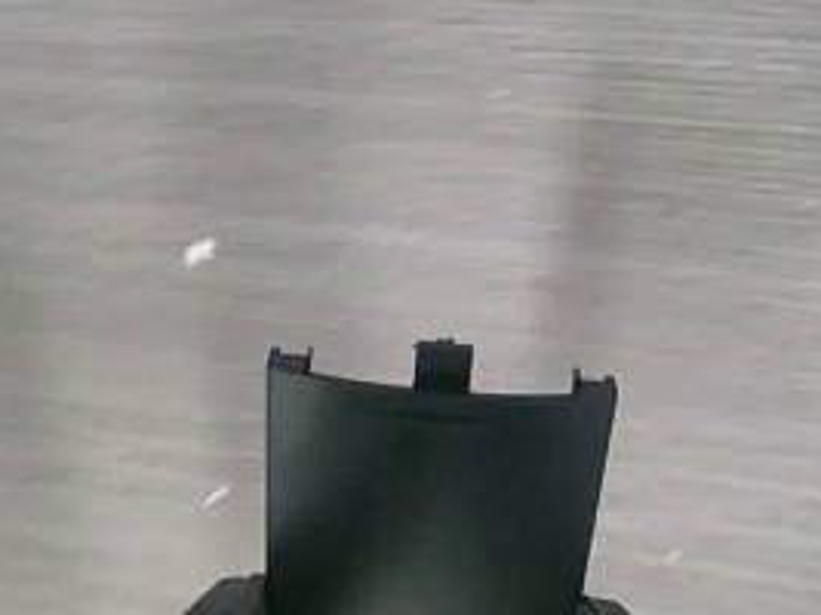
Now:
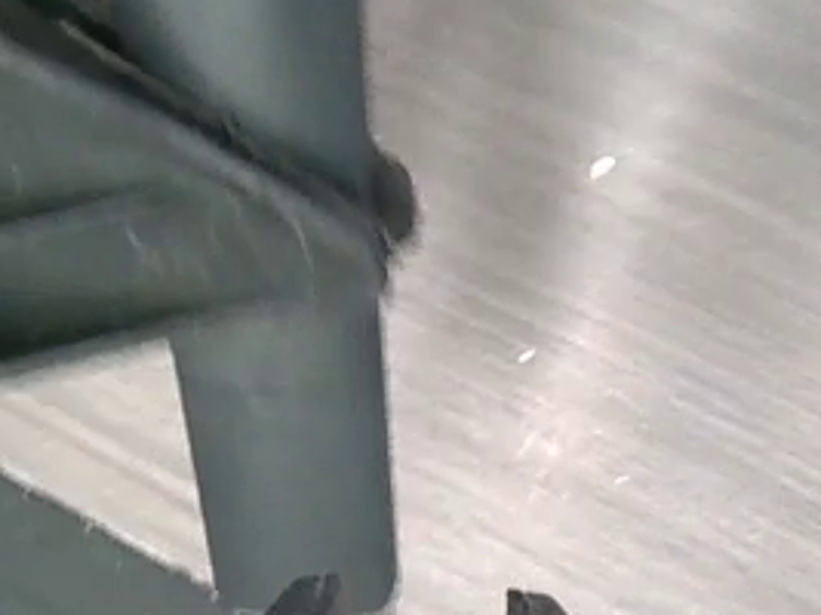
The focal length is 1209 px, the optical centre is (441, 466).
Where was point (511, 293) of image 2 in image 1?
[174, 428]
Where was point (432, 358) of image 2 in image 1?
[125, 531]
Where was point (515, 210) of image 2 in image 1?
[135, 335]
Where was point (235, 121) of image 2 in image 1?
out of view
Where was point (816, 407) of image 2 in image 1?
hidden
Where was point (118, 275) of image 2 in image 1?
out of view
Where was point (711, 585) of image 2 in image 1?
out of view
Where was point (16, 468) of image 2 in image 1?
out of view
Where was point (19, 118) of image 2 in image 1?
out of view
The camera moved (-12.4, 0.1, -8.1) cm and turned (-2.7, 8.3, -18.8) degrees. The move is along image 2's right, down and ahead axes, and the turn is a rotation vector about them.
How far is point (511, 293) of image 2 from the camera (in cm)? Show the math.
In image 1: (174, 428)
Lens distortion: small
Without the rotation = (174, 428) rotated by (2.7, -8.3, 18.8) degrees = (22, 251)
Shift in x = 22 − 511 = -489 px
Pixels from centre = 22 − 441 = -419 px
Depth = (focal length × move right − pixels from centre × move ahead) ÷ shift = (1209 × (-12.4) − (-419) × (-8.1)) ÷ (-489) = (-14991.6 − 3393.9) ÷ (-489) = -18385.5 ÷ (-489) = 37.6 cm
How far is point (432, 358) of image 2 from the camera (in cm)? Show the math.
In image 1: (125, 531)
Lens distortion: small
Without the rotation = (125, 531) rotated by (2.7, -8.3, 18.8) degrees = (-63, 337)
Shift in x = -63 − 432 = -495 px
Pixels from centre = -63 − 441 = -504 px
Depth = (focal length × move right − pixels from centre × move ahead) ÷ shift = (1209 × (-12.4) − (-504) × (-8.1)) ÷ (-495) = (-14991.6 − 4082.4) ÷ (-495) = -19074 ÷ (-495) = 38.5 cm
